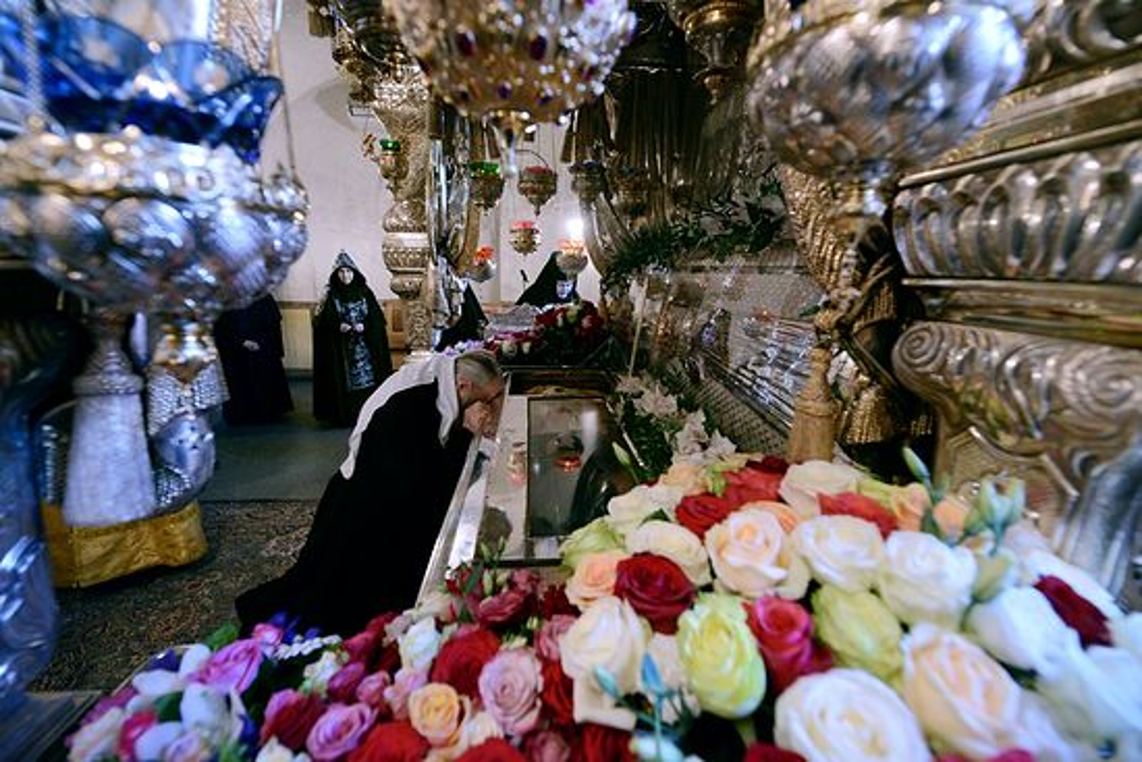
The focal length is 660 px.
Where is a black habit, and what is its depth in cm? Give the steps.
Location: (372, 522)
Edges: (304, 626), (437, 383)
Apparent size = sqrt((437 - 304)^2 + (626 - 383)^2) = 277 px
Real size ≈ 96.2 cm
Depth = focal length * real size / apparent size = 660 * 96.2 / 277 = 229.2 cm
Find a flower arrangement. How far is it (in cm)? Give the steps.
Location: (553, 337)
Edges: (486, 347), (603, 322)
Apparent size = sqrt((603 - 486)^2 + (347 - 322)^2) = 120 px
Real size ≈ 65.0 cm
Depth = focal length * real size / apparent size = 660 * 65.0 / 120 = 357.5 cm
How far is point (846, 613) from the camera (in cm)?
84.9
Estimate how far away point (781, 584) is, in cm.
88.9
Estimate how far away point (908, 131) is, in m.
0.826
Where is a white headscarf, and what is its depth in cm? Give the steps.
Location: (399, 385)
Edges: (341, 464), (457, 356)
Apparent size = sqrt((457 - 341)^2 + (464 - 356)^2) = 158 px
Real size ≈ 62.0 cm
Depth = focal length * real size / apparent size = 660 * 62.0 / 158 = 259.0 cm
